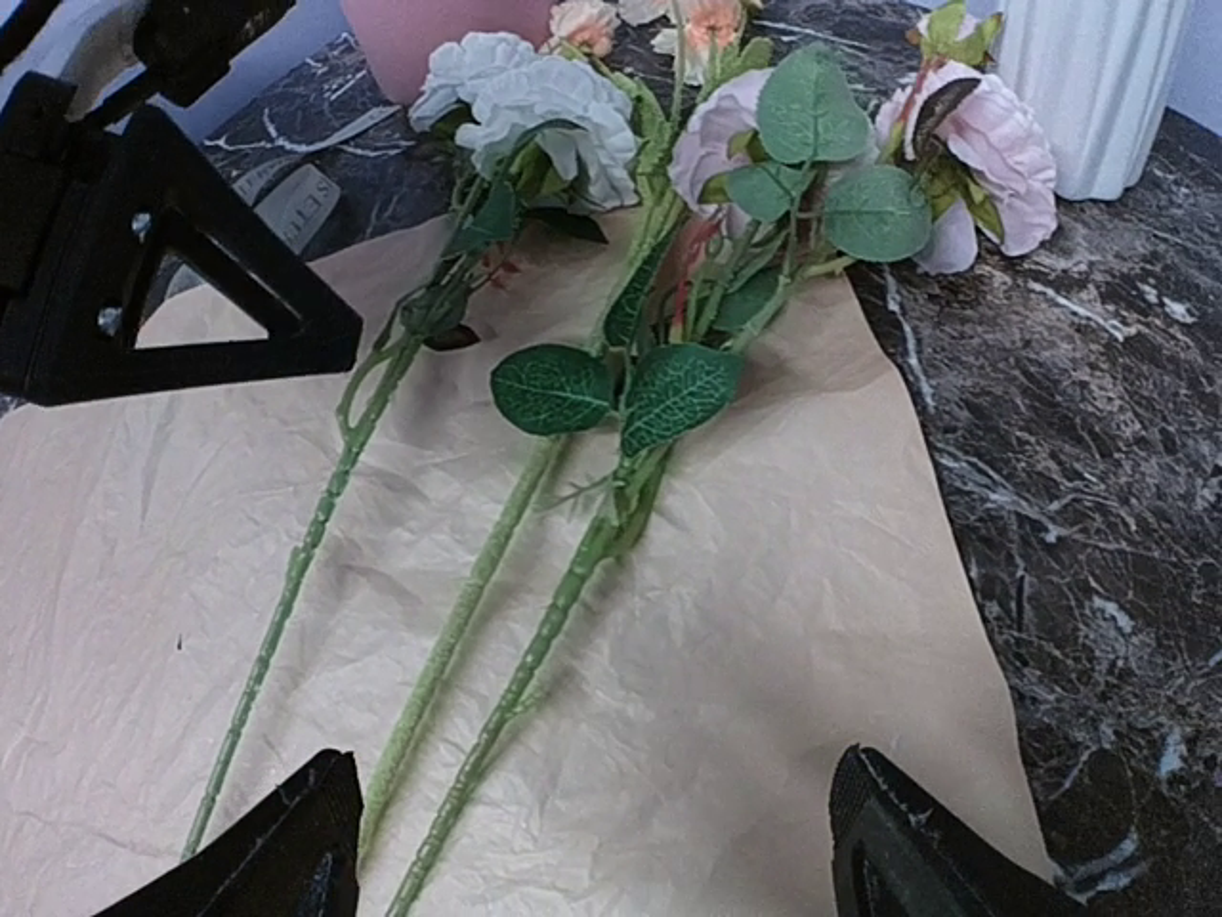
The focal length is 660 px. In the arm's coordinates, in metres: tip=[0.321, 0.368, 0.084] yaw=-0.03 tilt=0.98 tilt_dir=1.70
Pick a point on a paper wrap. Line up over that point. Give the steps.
Paper wrap: pixel (787, 621)
Going straight down, the gripper lands at: (659, 794)
Error right in the image ≈ 0.037 m
Error up in the image ≈ 0.044 m
Image right, in the arm's axes = (cos(yaw), sin(yaw)) = (cos(-0.03), sin(-0.03)) = (1.000, -0.030)
Image up, in the arm's axes = (-sin(yaw), cos(yaw)) = (0.030, 1.000)
Move = error right × image right + error up × image up = 0.037 × (1.000, -0.030) + 0.044 × (0.030, 1.000) = (0.038, 0.043) m
Target = tip + move = (0.321, 0.368) + (0.038, 0.043) = (0.359, 0.411) m
Distance to move = √(0.038² + 0.043²) = 0.057 m
Lined up before the move (within 0.02 m)? 0.057 ≥ 0.02, so no
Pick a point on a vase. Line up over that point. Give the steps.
Vase: pixel (1089, 62)
Going straight down, the gripper lands at: (659, 794)
Error right in the image ≈ 0.182 m
Error up in the image ≈ 0.201 m
Image right, in the arm's axes = (cos(yaw), sin(yaw)) = (cos(-0.03), sin(-0.03)) = (1.000, -0.030)
Image up, in the arm's axes = (-sin(yaw), cos(yaw)) = (0.030, 1.000)
Move = error right × image right + error up × image up = 0.182 × (1.000, -0.030) + 0.201 × (0.030, 1.000) = (0.188, 0.196) m
Target = tip + move = (0.321, 0.368) + (0.188, 0.196) = (0.509, 0.564) m
Distance to move = √(0.188² + 0.196²) = 0.272 m
Lined up before the move (within 0.02 m)? 0.272 ≥ 0.02, so no
